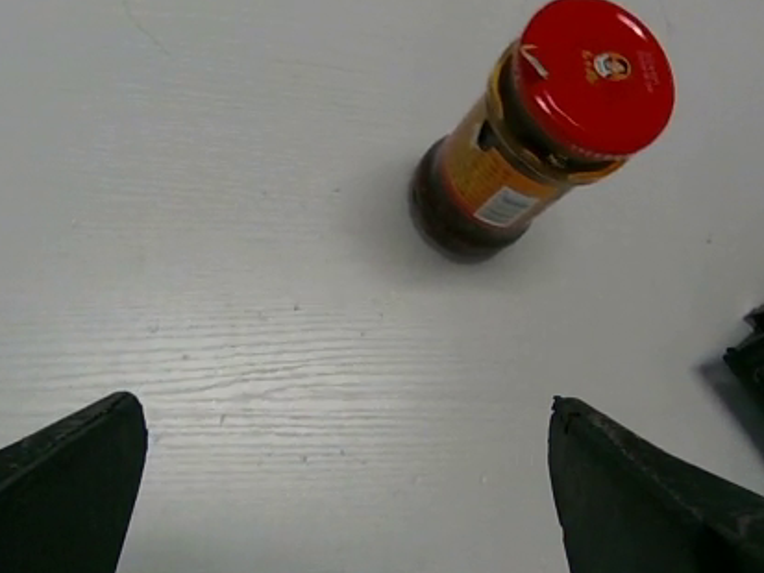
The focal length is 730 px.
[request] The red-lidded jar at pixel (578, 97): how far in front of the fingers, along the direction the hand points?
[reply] About 15.1 cm, forward only.
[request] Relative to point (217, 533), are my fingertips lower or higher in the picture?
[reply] In the picture, the fingertips appear higher than point (217, 533).
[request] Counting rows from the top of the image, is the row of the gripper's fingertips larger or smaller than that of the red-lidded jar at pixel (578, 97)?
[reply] The row number is larger for the gripper's fingertips.
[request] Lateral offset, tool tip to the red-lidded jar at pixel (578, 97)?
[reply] Roughly 8.0 cm right for the red-lidded jar at pixel (578, 97).
